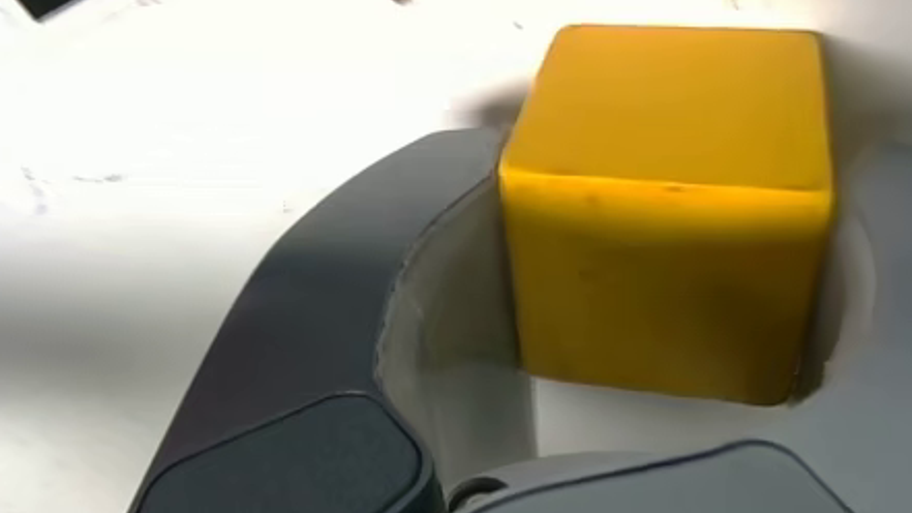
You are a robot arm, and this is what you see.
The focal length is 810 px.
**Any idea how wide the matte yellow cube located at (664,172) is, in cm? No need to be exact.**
roughly 4 cm

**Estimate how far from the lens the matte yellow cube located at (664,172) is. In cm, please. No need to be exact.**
The matte yellow cube located at (664,172) sits about 10 cm away.

